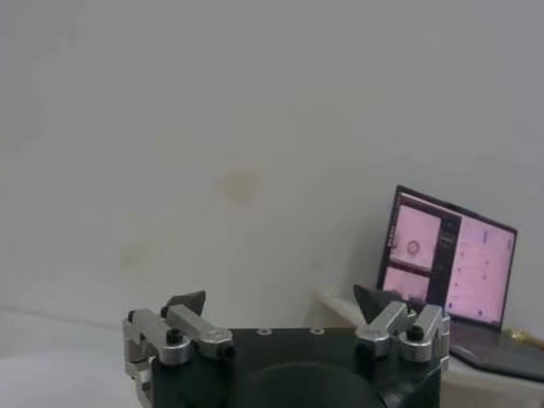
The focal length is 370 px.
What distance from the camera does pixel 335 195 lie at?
0.815 meters

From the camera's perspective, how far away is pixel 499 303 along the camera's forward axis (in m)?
0.848

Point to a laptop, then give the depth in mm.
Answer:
[447, 269], 804 mm

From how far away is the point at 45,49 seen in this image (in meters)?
0.643

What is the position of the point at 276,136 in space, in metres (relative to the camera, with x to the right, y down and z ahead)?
(0.009, -0.140, 0.770)

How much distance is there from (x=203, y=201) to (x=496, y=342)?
630 millimetres

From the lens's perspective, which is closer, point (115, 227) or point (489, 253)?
point (115, 227)

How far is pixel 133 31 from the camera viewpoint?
68.4 centimetres

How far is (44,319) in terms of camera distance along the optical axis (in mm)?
614

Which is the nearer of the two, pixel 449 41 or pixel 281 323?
pixel 281 323

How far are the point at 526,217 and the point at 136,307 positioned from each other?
1.015 meters

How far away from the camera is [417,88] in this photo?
2.854 ft

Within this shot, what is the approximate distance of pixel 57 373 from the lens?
1.463 feet

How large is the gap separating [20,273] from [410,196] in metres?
0.767

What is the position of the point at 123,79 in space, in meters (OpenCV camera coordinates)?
(-0.279, -0.233, 0.680)

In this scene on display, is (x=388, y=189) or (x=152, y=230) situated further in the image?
(x=388, y=189)

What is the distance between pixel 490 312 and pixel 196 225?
692 mm

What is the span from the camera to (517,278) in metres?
1.000
